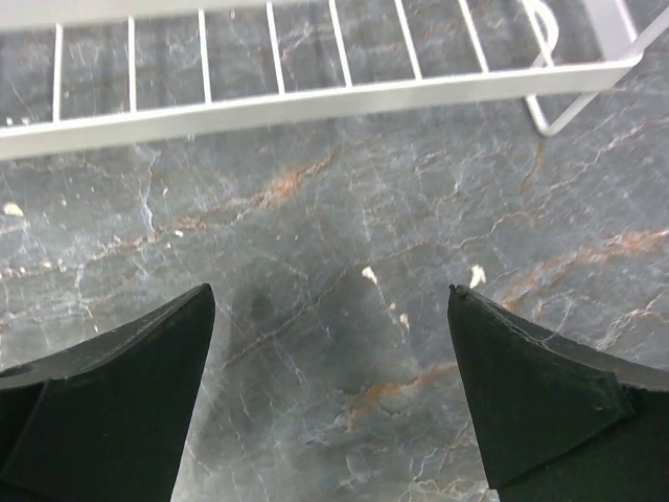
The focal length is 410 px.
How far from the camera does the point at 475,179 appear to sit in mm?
193

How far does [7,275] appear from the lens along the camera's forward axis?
171mm

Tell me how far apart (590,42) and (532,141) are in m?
0.07

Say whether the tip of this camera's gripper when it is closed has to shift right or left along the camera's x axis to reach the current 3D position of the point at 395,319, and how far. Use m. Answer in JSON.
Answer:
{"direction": "right", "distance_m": 0.028}

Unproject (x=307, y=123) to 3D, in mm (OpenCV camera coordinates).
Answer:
(-13, -62, 199)

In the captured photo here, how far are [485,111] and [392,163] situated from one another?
0.189ft

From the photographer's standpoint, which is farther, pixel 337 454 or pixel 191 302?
pixel 337 454

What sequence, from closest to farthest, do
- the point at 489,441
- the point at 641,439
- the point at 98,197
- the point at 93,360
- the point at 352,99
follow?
1. the point at 641,439
2. the point at 93,360
3. the point at 489,441
4. the point at 352,99
5. the point at 98,197

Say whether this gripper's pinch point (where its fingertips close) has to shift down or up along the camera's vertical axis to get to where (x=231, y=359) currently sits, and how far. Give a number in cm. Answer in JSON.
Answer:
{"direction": "down", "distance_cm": 2.6}

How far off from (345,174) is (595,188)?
0.12 m

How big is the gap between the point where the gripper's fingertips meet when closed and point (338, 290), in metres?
0.03

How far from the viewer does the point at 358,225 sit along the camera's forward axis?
184mm

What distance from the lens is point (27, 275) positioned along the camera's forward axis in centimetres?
17.2

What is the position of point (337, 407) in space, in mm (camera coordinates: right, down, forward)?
(1, 61, 161)

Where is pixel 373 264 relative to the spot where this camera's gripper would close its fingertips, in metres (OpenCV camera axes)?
(0.019, -0.012, 0.030)

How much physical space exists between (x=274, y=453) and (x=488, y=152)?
165mm

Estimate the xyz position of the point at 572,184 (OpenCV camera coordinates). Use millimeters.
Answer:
(114, -33, 195)

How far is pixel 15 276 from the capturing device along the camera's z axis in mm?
171

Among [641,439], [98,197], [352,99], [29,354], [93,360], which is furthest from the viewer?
[98,197]

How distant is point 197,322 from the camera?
13.1 centimetres

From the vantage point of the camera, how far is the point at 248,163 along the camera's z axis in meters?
0.19

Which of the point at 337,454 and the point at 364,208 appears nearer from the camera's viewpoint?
the point at 337,454

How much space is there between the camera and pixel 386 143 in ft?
0.65

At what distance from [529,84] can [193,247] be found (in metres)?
0.15

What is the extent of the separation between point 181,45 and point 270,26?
0.154 ft

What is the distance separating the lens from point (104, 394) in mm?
79

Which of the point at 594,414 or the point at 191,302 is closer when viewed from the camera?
the point at 594,414
